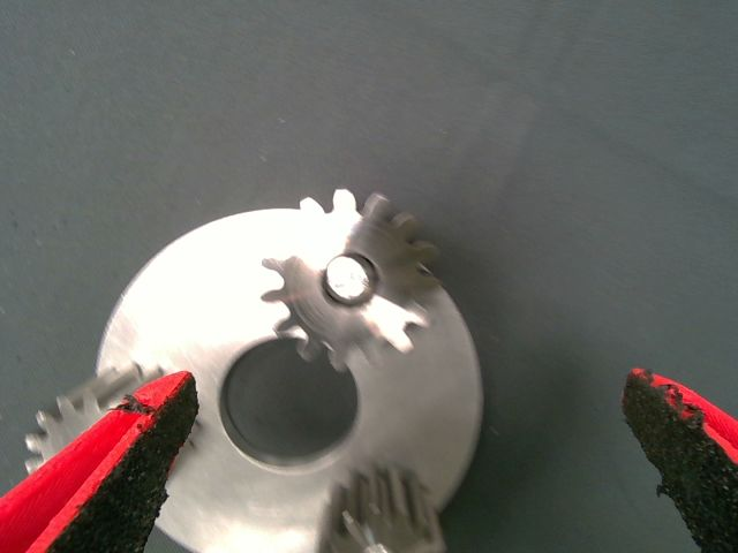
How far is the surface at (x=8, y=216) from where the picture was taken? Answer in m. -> 0.150
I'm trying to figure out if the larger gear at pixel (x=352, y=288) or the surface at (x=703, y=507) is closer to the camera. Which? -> surface at (x=703, y=507)
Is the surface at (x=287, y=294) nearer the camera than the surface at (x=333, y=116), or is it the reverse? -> surface at (x=287, y=294)
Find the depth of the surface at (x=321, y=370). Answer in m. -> 0.160
